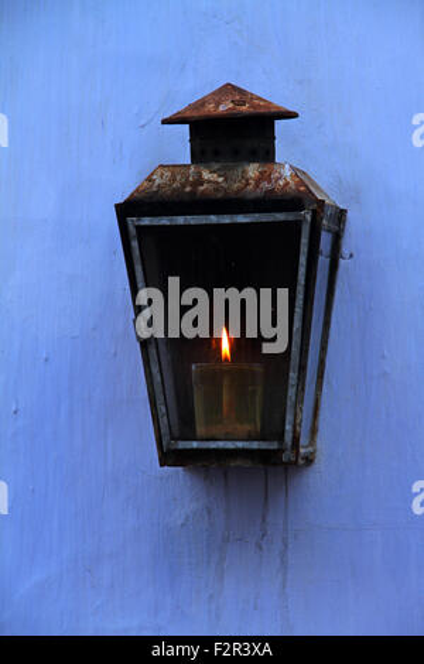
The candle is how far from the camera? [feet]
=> 5.8 feet
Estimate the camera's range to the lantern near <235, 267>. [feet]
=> 5.9 feet
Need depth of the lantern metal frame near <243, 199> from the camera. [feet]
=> 5.7 feet
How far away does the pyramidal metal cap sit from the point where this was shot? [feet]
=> 5.8 feet
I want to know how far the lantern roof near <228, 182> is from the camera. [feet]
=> 5.7 feet
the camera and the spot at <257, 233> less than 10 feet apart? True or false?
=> true
